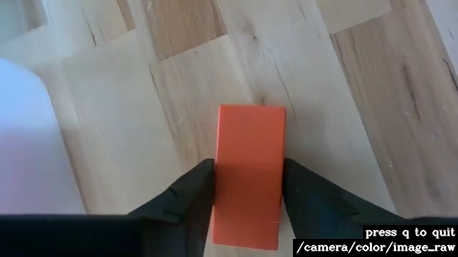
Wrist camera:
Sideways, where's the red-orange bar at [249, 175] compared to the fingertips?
0.2 centimetres to the left
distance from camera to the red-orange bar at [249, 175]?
9.7 centimetres
